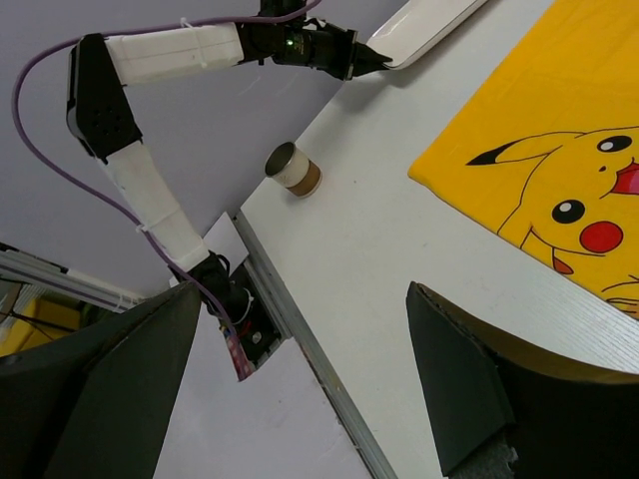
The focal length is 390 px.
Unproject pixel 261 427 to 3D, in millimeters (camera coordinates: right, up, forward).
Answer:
(-84, -261, 557)

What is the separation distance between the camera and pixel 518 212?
0.450 m

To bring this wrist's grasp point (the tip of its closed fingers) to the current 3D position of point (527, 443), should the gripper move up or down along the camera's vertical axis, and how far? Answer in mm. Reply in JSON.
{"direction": "down", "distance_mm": 17}

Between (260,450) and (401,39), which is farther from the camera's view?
(401,39)

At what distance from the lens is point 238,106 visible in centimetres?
81.8

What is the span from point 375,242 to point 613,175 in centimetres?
29.1

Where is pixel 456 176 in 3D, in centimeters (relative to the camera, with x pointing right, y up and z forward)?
(18.7, 9.4, 53.1)

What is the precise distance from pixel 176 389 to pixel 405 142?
576 mm

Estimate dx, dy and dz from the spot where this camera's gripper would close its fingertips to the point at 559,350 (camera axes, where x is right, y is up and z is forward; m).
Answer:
(0.232, -0.083, 0.215)

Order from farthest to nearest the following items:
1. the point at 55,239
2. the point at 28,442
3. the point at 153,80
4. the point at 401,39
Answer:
the point at 55,239 > the point at 401,39 > the point at 153,80 > the point at 28,442

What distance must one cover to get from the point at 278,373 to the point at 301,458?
0.126 metres

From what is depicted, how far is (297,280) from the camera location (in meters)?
0.653

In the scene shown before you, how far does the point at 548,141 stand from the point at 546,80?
0.101m

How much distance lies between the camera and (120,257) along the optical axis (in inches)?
34.32

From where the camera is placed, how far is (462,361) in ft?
0.305

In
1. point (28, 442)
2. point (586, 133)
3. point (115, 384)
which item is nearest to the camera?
point (28, 442)

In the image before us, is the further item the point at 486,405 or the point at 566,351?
the point at 566,351

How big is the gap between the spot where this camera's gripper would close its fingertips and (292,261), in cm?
53.5

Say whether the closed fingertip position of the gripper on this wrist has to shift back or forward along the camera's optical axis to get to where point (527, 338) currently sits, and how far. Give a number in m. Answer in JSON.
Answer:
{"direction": "forward", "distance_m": 0.237}

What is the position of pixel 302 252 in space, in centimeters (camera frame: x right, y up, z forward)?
(-3.1, -1.3, 67.7)

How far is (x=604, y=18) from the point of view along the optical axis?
489 mm

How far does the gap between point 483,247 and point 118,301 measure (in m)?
0.795

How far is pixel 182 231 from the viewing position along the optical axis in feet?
1.860

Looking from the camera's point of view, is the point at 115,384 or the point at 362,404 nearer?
the point at 115,384

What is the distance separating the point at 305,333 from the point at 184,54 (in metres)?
0.422

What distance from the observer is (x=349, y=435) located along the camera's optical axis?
46.6 centimetres

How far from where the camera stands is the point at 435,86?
25.12 inches
